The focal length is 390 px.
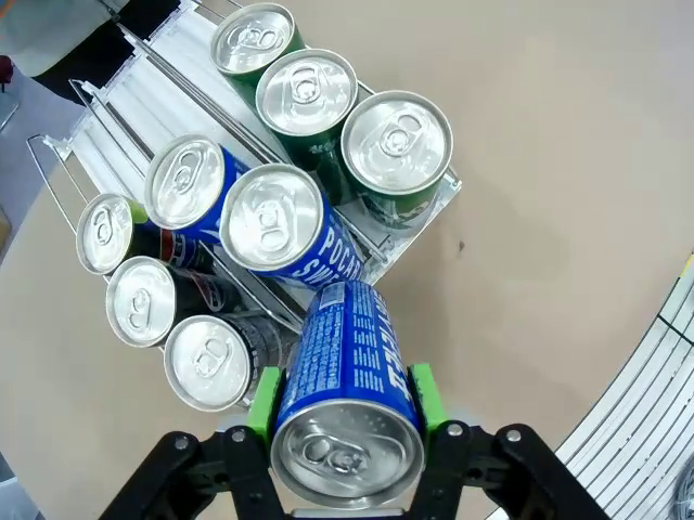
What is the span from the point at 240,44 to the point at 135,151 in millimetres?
219

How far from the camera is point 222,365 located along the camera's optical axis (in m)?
0.194

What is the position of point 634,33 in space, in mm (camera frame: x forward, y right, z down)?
(301, 328, -263)

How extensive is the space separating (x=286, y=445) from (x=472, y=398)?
0.232 meters

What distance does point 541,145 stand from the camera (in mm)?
306

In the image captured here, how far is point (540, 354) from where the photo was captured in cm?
29.3

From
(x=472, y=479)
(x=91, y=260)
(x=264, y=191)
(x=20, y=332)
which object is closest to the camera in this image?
(x=472, y=479)

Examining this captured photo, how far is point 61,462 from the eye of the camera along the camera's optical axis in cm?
33.9

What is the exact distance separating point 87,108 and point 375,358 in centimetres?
44.8

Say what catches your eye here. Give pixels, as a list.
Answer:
- dispenser (428, 217)

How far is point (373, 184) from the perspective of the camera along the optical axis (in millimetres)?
175

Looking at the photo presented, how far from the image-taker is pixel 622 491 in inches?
14.96

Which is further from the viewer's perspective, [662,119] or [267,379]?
[662,119]

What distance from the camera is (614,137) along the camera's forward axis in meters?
0.298

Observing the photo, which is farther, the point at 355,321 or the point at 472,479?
the point at 355,321

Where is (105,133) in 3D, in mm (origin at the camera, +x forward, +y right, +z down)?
(354, -266, -142)

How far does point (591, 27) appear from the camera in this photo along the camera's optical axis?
0.307 meters

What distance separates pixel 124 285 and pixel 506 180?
29.8cm
